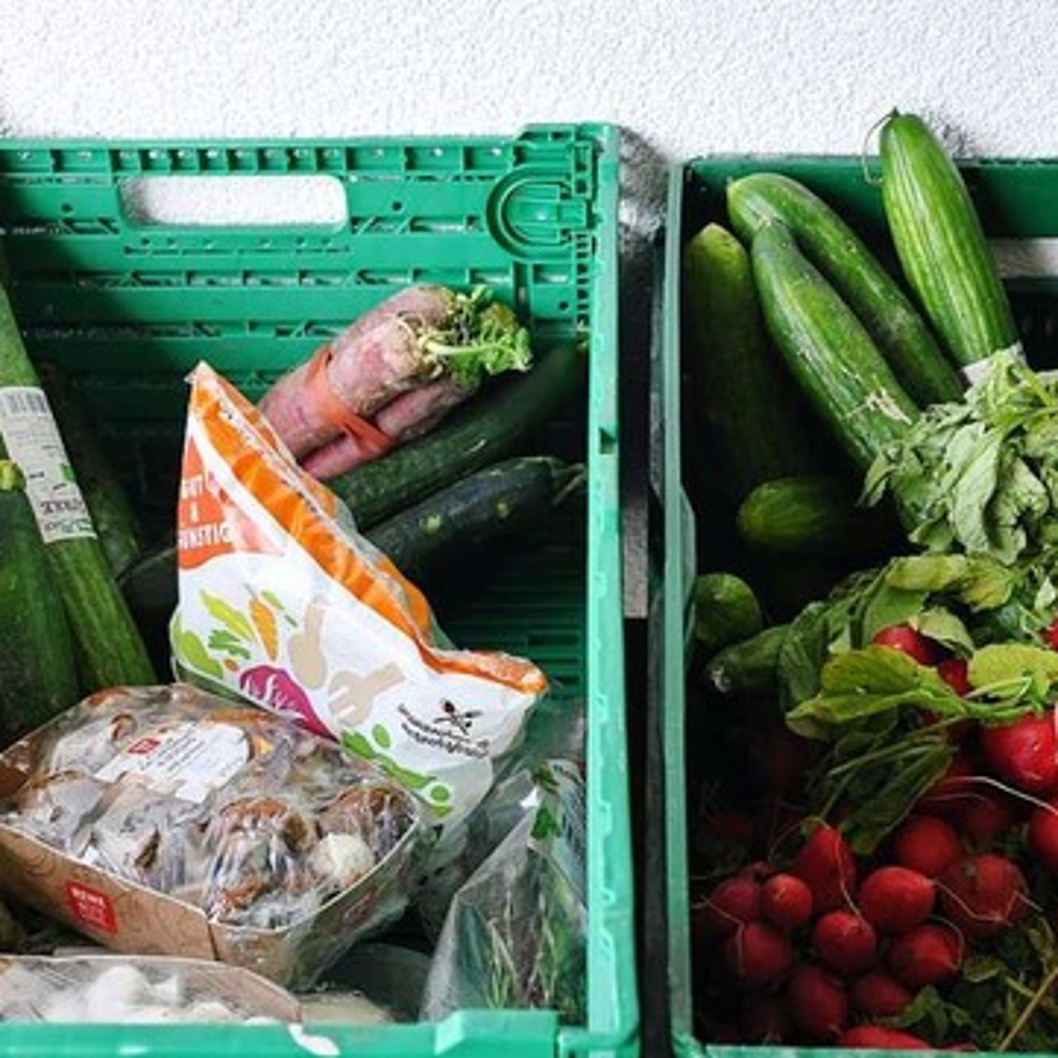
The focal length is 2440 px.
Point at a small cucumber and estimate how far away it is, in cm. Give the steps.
Position in the image: (848, 276)
Edge pixels: (748, 174), (959, 397)
Apparent size = √((959 − 748)² + (397 − 174)²) = 307 px
Real size ≈ 14.6 cm
Depth = focal length × real size ÷ apparent size = 2440 × 14.6 ÷ 307 = 116.0 cm
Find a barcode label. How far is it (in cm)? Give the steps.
Position in the image: (42, 461)
Edge pixels: (10, 388), (74, 537)
Apparent size = √((74 − 10)² + (537 − 388)²) = 162 px
Real size ≈ 7.4 cm
Depth = focal length × real size ÷ apparent size = 2440 × 7.4 ÷ 162 = 111.5 cm
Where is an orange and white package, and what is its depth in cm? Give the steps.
Position in the image: (326, 616)
Edge pixels: (186, 417), (490, 786)
Apparent size = √((490 − 186)² + (786 − 417)²) = 478 px
Real size ≈ 19.7 cm
Depth = focal length × real size ÷ apparent size = 2440 × 19.7 ÷ 478 = 100.6 cm
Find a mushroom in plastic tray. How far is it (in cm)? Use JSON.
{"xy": [16, 1003], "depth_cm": 88.4}
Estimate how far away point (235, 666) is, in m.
1.03
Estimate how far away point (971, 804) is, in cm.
99.2
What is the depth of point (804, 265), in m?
1.13
